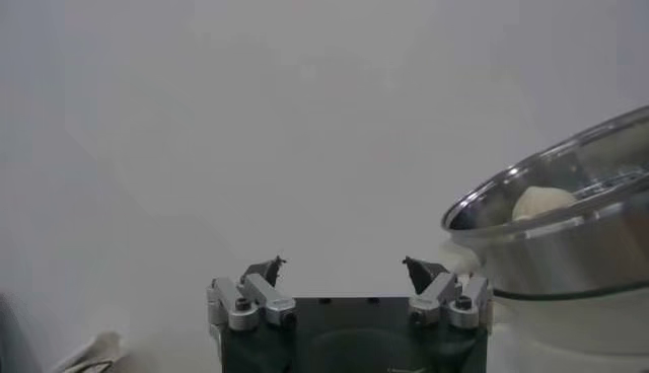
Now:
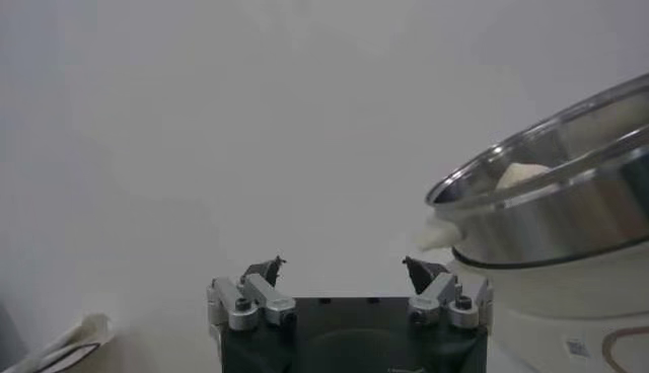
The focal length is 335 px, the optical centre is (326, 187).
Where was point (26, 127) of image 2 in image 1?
[46, 145]
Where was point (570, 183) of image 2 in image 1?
[596, 217]
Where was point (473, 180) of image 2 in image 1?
[488, 202]
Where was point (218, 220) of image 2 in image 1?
[230, 238]
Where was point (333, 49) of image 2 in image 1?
[346, 69]
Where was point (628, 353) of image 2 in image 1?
out of view
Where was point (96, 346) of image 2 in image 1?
[109, 363]
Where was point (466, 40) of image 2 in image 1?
[480, 59]
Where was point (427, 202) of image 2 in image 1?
[443, 226]
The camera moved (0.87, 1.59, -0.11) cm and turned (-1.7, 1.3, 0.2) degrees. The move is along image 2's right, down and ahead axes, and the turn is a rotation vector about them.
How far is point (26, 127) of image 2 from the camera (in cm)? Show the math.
In image 1: (46, 145)
Lens distortion: small
Corrected for the turn = (46, 145) rotated by (1.7, -1.3, -0.2) degrees = (31, 135)
Parallax in y = 135 - 127 = 8 px, too small to triangulate
Estimated depth ~ 59.9 cm
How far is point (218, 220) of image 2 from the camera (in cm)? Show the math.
In image 1: (230, 238)
Lens distortion: small
Corrected for the turn = (230, 238) rotated by (1.7, -1.3, -0.2) degrees = (222, 229)
Parallax in y = 229 - 220 = 9 px, too small to triangulate
Estimated depth ~ 60.9 cm
